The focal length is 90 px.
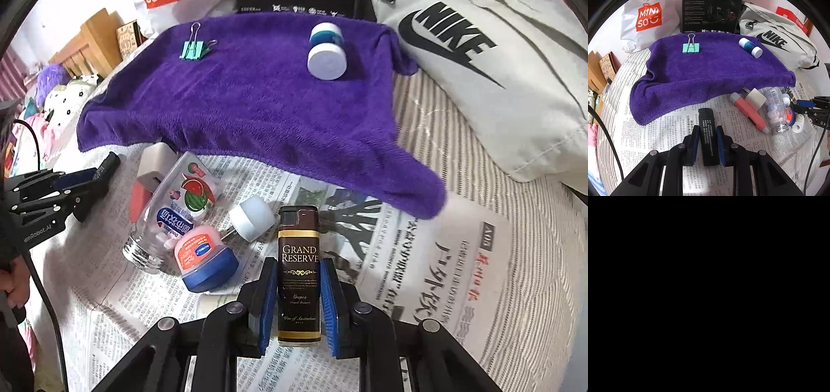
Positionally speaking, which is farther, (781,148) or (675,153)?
(781,148)

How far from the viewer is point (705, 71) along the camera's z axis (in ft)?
0.575

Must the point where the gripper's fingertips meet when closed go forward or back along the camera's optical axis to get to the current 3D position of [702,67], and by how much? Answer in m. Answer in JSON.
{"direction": "forward", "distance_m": 0.050}

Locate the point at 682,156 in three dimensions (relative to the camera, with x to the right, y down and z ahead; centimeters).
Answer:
(-2.2, 4.5, 7.0)

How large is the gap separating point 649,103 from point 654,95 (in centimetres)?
1.4

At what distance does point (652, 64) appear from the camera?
0.464 feet

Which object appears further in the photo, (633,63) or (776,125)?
(633,63)

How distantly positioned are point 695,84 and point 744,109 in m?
0.084

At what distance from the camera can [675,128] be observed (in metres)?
0.125

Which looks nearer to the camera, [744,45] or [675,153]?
[675,153]

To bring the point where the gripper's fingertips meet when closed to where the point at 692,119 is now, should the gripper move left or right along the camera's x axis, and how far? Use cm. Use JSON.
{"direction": "left", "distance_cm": 2.2}

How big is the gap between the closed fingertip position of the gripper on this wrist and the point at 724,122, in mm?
27

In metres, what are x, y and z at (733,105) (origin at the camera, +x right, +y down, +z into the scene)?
(0.043, 0.001, 0.150)

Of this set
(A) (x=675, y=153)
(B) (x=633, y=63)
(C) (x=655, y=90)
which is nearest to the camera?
(A) (x=675, y=153)

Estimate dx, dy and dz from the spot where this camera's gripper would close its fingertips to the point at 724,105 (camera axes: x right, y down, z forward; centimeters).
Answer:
(2.8, -3.3, 1.8)

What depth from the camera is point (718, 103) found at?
5.90 inches

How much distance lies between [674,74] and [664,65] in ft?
0.148

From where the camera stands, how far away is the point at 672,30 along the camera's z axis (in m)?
0.233

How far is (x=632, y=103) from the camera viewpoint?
102mm

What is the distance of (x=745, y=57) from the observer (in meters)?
0.219

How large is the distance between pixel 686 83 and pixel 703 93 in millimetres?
30

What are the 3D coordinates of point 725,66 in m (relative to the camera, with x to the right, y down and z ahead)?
(0.038, -0.085, 0.189)

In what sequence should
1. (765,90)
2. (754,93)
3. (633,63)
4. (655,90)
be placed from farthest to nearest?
1. (633,63)
2. (765,90)
3. (754,93)
4. (655,90)

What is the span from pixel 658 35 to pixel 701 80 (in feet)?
0.863

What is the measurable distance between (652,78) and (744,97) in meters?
0.158

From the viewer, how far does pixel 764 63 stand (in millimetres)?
220

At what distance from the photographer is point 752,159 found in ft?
0.205
